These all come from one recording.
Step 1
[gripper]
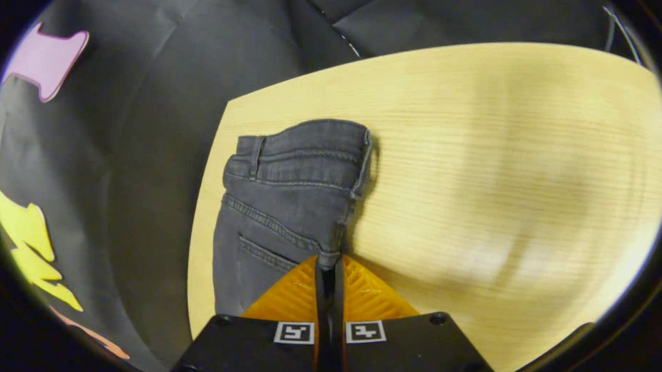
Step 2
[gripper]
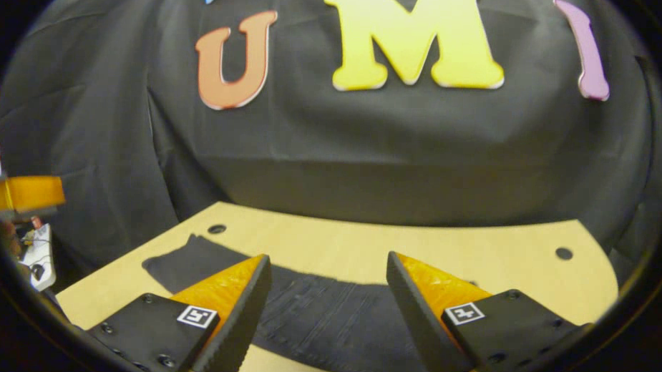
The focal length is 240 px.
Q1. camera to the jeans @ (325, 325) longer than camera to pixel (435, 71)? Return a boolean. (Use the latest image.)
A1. false

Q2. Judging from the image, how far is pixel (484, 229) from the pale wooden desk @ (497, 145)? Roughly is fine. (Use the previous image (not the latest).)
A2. My estimate is 5 cm.

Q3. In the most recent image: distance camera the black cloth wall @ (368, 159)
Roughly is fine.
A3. Around 53 cm.

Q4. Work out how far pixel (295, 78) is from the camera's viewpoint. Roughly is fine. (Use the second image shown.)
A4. The depth is 51 cm.

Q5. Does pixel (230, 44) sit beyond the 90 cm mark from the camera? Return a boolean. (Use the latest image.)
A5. false

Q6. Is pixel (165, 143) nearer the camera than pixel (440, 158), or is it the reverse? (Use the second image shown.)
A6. Should be pixel (440, 158).

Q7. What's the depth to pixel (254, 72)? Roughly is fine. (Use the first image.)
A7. It's 45 cm away.

